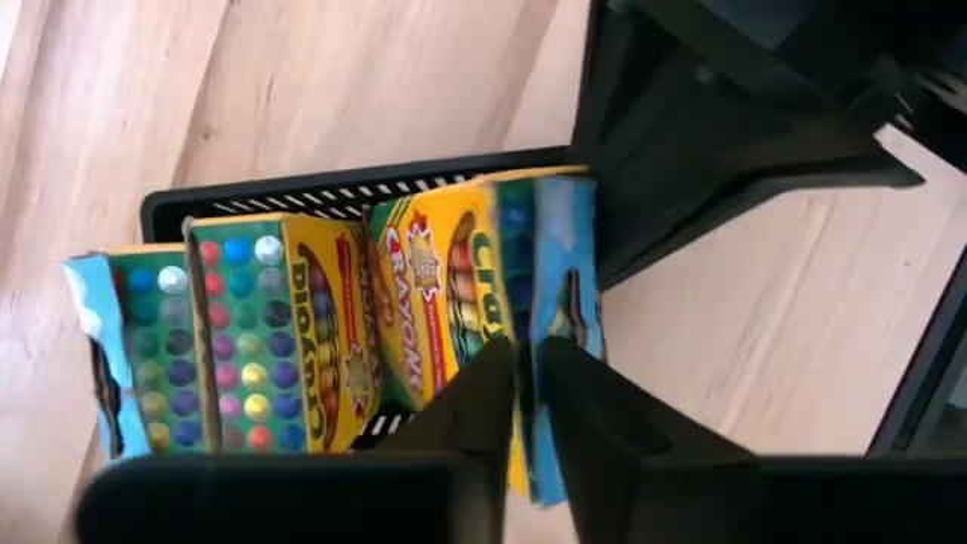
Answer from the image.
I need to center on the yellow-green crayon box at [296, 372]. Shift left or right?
left
